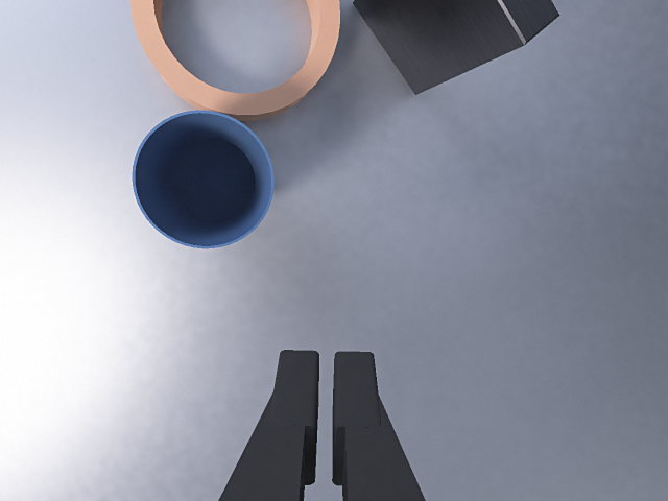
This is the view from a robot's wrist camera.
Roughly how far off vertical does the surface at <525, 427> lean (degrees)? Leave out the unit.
90

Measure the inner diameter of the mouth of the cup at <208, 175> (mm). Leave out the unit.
50

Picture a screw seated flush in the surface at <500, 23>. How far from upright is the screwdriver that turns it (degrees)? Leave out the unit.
90

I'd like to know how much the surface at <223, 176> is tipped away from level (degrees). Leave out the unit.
0

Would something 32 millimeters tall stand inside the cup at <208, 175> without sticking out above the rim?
Yep

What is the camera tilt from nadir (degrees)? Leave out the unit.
15

